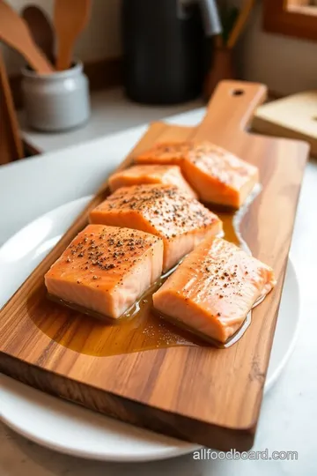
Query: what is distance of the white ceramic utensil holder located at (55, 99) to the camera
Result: 129.5cm
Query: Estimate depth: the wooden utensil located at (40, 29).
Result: 133.8cm
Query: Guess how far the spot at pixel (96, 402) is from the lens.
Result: 78.6cm
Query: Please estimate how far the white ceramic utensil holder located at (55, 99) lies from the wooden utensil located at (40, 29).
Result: 13.9cm
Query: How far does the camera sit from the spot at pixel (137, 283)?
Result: 86.3cm
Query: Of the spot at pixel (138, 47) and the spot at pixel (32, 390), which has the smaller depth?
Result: The spot at pixel (32, 390)
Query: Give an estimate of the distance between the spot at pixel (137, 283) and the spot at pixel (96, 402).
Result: 14.5cm
